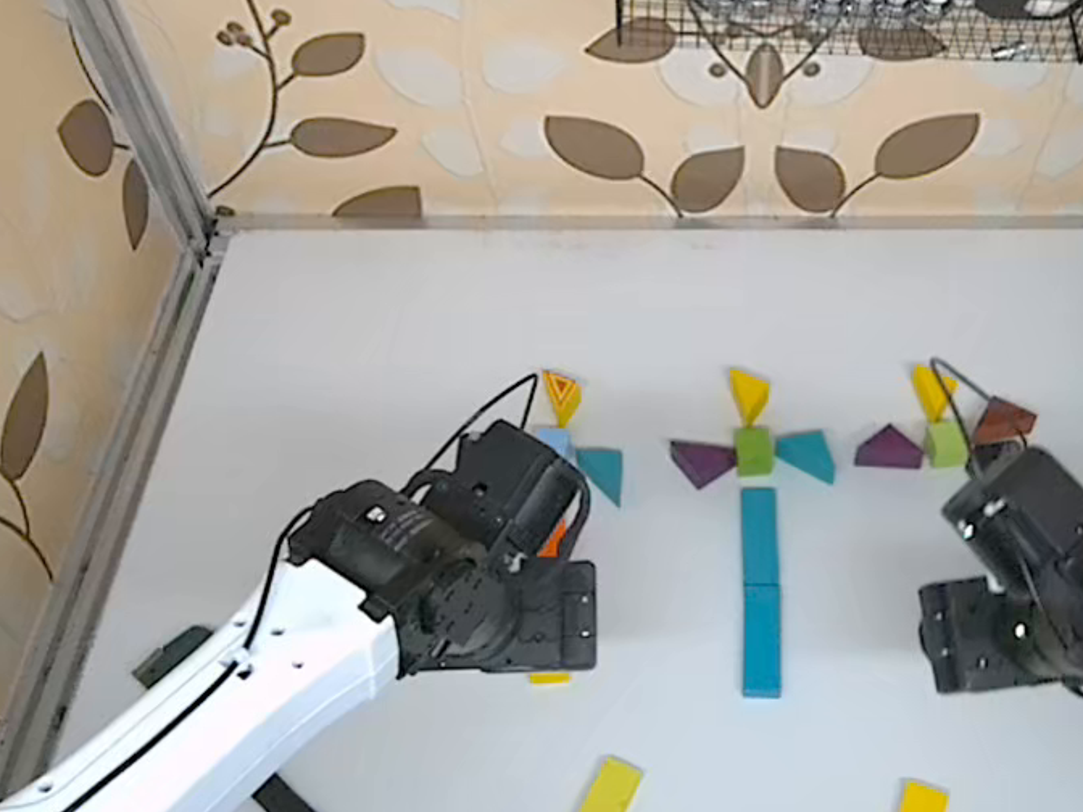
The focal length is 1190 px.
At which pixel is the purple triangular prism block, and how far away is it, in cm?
(701, 463), 103.4 cm
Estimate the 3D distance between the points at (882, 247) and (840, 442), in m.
0.251
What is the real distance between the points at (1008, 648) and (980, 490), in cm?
13.0
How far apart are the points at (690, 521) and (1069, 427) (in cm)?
34.7
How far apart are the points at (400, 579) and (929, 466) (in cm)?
61.5
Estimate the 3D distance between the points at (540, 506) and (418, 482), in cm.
6.6
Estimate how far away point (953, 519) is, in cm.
63.3
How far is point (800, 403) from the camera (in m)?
1.087
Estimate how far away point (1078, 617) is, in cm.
60.6
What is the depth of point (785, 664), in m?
0.936
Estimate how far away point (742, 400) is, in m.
1.074
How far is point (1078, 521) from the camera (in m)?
0.605
